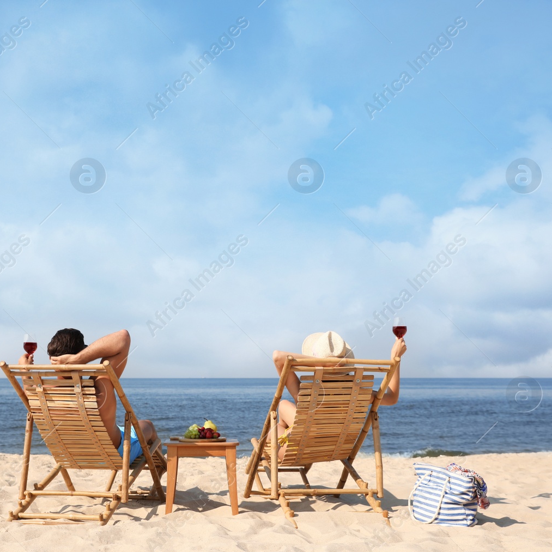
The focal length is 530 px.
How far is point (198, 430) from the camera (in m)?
4.33
